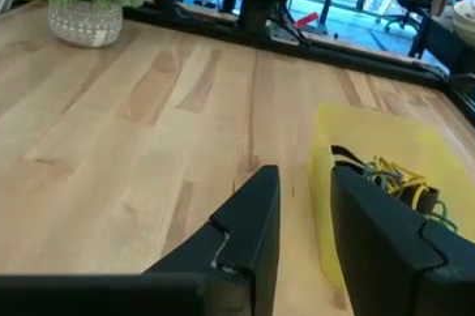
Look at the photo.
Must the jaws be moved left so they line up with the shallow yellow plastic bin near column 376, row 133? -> no
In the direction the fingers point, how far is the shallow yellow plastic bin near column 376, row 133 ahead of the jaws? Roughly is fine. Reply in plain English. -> Looks like 0.31 m.
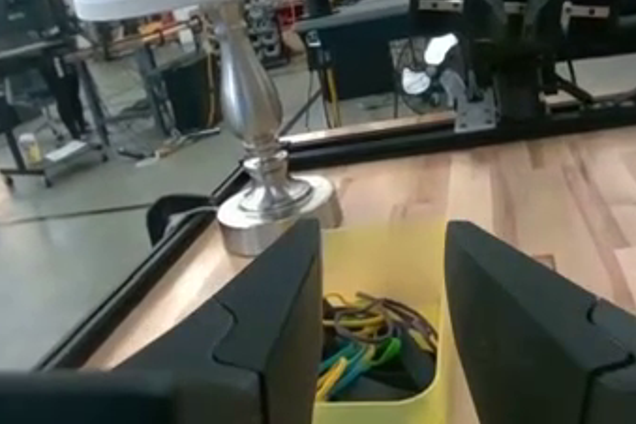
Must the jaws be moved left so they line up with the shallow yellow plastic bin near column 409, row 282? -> no
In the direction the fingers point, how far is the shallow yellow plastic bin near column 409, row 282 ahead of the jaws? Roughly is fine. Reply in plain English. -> Looks like 0.21 m.
